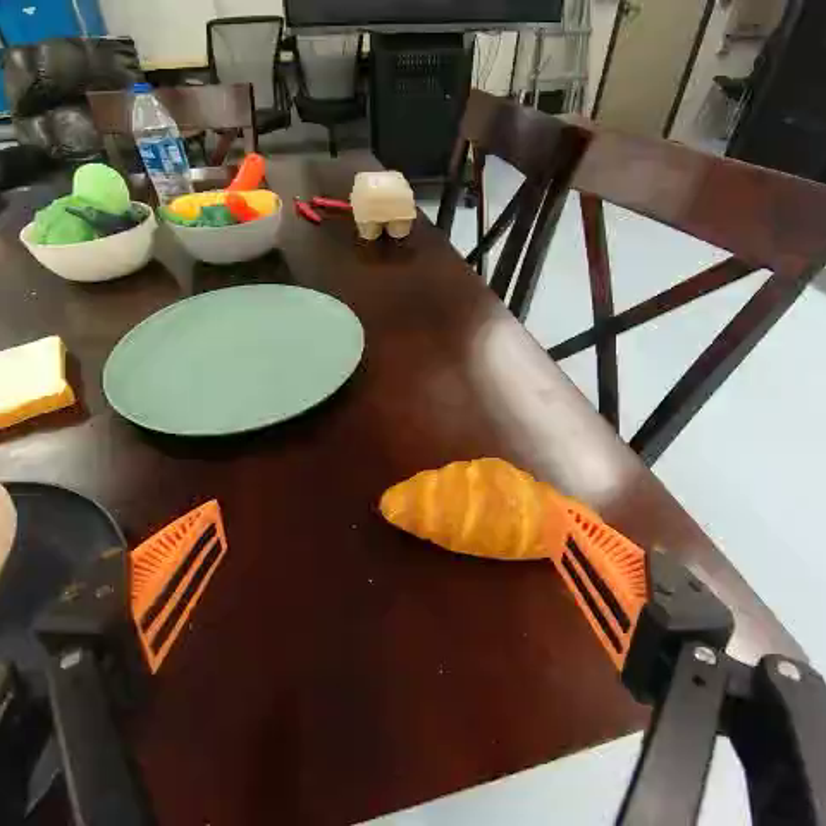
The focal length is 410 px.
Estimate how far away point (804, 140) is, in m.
2.115
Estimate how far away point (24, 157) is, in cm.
212.5
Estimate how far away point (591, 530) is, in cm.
15.1
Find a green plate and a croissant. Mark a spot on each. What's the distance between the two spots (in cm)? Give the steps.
Green plate: at (233, 360), depth: about 41.6 cm
Croissant: at (477, 508), depth: about 25.1 cm
Gap across the image: about 24.0 cm
Depth gap = 41.6 - 25.1 = 16.5 cm
Total distance = sqrt(gap across the image^2 + depth gap^2) = sqrt(24.0^2 + 16.5^2) = 29.1 cm
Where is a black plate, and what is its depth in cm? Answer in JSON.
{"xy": [64, 529], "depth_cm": 28.3}
